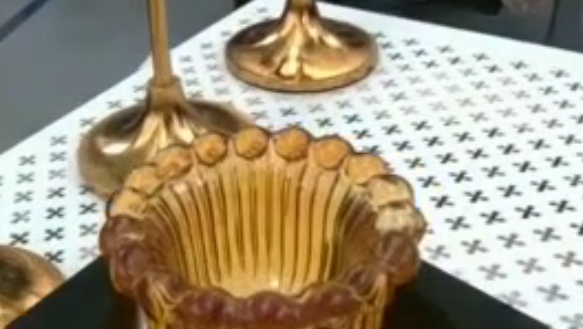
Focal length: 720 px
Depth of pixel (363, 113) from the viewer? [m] 0.289 meters.
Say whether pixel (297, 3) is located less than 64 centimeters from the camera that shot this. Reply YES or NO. YES.
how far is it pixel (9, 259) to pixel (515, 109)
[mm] 195 millimeters.
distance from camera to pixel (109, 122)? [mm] 266 millimeters.
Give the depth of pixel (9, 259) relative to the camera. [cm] 19.6 centimeters.
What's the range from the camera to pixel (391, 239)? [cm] 9.4 centimeters.
